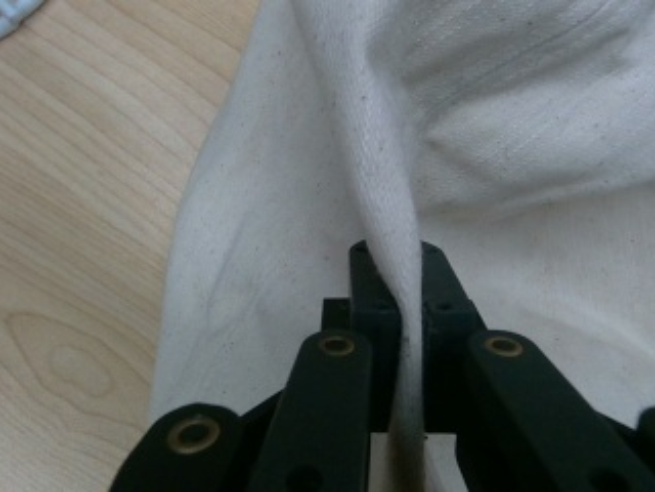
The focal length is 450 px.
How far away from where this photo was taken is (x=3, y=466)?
0.151 metres

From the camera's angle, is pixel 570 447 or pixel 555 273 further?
pixel 555 273

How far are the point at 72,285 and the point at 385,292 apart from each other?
130 millimetres

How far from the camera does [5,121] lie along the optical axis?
0.576 feet

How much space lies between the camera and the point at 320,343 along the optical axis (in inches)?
2.87

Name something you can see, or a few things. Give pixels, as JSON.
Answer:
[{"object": "cloth", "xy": [385, 206]}]

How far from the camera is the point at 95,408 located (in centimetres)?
15.6

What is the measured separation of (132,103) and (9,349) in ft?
0.326

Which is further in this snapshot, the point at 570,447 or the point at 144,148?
the point at 144,148

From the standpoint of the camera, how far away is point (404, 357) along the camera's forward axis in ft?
0.258

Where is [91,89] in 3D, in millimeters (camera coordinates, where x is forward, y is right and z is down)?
(180, -93, -62)

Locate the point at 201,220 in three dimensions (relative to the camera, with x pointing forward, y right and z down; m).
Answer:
(0.168, -0.046, -0.010)

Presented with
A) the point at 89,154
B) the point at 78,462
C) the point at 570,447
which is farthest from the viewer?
the point at 89,154

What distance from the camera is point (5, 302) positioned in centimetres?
16.2

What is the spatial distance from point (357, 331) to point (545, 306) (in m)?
0.110

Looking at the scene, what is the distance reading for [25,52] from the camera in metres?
0.182

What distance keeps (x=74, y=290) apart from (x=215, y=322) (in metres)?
0.053

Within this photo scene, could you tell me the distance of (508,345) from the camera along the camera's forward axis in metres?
0.071
